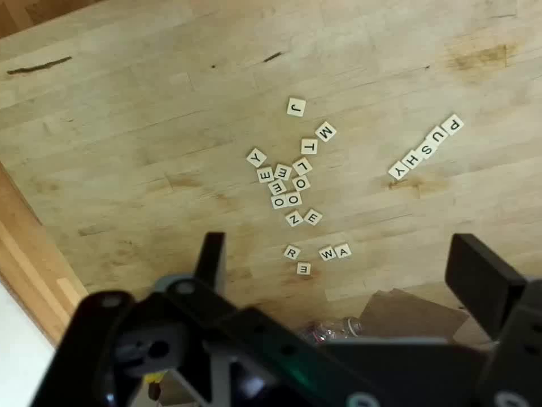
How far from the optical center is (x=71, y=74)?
18.51 inches

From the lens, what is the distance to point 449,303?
609mm

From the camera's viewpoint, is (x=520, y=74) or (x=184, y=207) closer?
(x=520, y=74)

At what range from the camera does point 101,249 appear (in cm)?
59.6

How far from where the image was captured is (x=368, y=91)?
0.462 m

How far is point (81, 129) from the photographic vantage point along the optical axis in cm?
50.3

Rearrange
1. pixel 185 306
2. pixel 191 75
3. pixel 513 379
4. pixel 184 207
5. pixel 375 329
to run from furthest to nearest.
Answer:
pixel 375 329 → pixel 184 207 → pixel 191 75 → pixel 185 306 → pixel 513 379

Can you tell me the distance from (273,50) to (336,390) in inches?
16.62

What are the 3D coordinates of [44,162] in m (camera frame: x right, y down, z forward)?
(-0.295, -0.053, 0.531)

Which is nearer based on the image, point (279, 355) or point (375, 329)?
point (279, 355)

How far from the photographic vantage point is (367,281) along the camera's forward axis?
1.957 ft

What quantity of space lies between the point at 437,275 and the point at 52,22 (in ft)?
1.878

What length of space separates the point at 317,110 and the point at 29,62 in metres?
0.334

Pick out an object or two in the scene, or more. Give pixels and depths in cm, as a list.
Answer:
- table (147,141): 50.6 cm
- letters (300,183): 52.1 cm

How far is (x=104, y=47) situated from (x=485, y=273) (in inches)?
17.74

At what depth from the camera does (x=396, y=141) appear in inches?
19.26

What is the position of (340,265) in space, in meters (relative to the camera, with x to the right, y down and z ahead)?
(0.097, 0.087, 0.584)

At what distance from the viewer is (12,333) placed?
1.643 metres
